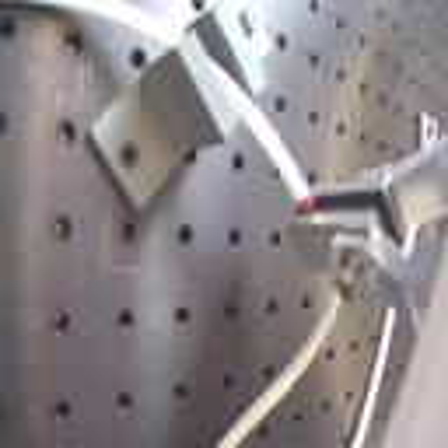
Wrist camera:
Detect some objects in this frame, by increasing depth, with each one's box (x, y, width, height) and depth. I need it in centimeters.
1. gray metal bracket: [192, 4, 74, 94], 12.5 cm
2. gray metal bracket: [91, 32, 147, 178], 12.9 cm

